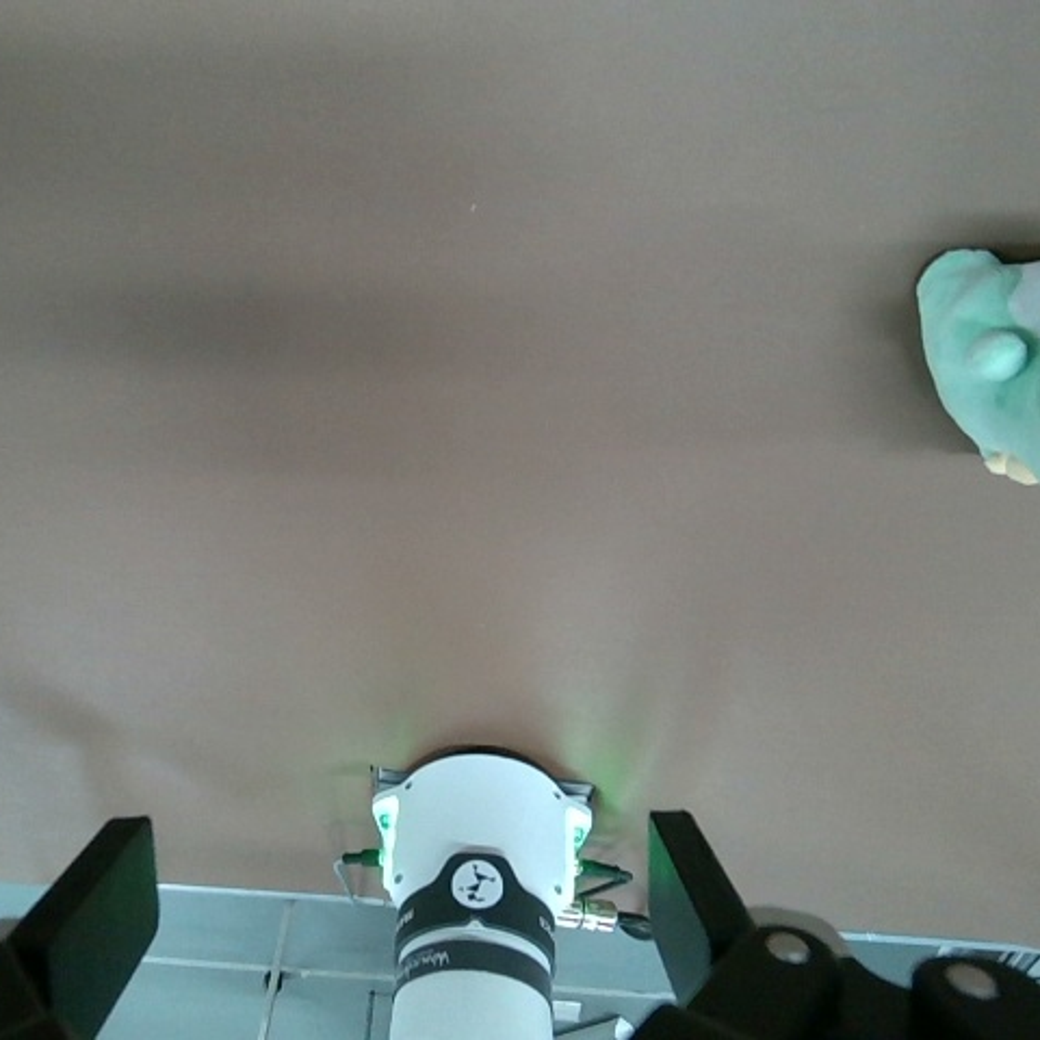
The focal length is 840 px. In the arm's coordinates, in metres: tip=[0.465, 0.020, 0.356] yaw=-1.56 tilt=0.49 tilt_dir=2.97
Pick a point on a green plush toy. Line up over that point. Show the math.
Green plush toy: at (1032, 345)
Going straight down, the gripper lands at: (491, 266)
Offset right in the picture ≈ 0.248 m
Offset up in the picture ≈ -0.003 m
Picture right, in the arm's axes = (cos(yaw), sin(yaw)) = (cos(-1.56), sin(-1.56)) = (0.011, -1.000)
Picture up, in the arm's axes = (-sin(yaw), cos(yaw)) = (1.000, 0.011)
Move = offset right · picture right + offset up · picture up = 0.248 · (0.011, -1.000) + (-0.003) · (1.000, 0.011) = (0.000, -0.248) m
New position = tip + move = (0.465, 0.020) + (0.000, -0.248) = (0.465, -0.228) m
Length of the move = √(0.000² + (-0.248)²) = 0.248 m
Lined up before moving (within 0.02 m)? 0.248 ≥ 0.02, so no
